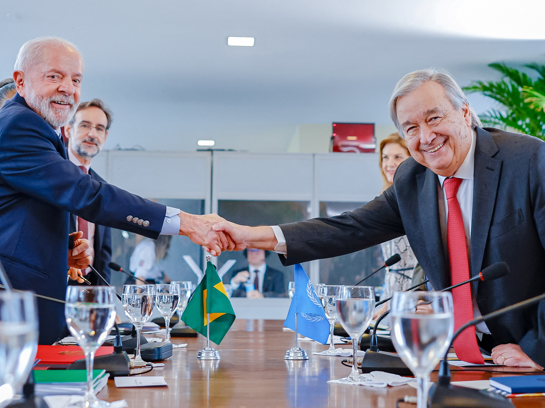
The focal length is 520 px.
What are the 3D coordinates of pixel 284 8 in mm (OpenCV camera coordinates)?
(89, -1430, 3753)

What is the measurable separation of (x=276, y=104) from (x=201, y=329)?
190 inches

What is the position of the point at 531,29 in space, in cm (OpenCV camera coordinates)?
(208, -140, 417)

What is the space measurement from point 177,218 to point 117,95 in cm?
445

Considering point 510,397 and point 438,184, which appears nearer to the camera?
point 510,397

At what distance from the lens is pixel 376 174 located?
5.12 meters

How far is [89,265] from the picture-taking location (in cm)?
178

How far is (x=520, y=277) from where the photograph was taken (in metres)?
1.42

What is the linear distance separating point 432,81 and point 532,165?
1.25 ft

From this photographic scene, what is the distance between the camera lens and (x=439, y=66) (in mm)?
4997

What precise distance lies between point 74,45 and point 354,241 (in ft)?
3.97

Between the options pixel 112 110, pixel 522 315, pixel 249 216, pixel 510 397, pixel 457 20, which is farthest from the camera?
pixel 112 110

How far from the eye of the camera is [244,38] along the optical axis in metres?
4.28

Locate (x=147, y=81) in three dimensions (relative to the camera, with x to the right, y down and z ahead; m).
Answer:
(-1.29, -1.27, 5.32)

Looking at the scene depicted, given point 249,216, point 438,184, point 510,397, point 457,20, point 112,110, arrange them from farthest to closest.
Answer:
point 112,110
point 249,216
point 457,20
point 438,184
point 510,397

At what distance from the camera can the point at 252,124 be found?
6857 mm

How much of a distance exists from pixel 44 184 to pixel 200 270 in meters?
3.45

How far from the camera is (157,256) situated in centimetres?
480

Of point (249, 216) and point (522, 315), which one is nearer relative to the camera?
point (522, 315)

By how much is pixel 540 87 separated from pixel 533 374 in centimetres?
416

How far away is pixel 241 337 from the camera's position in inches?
68.9

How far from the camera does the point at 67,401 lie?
791 mm

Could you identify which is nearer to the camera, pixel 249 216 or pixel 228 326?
pixel 228 326
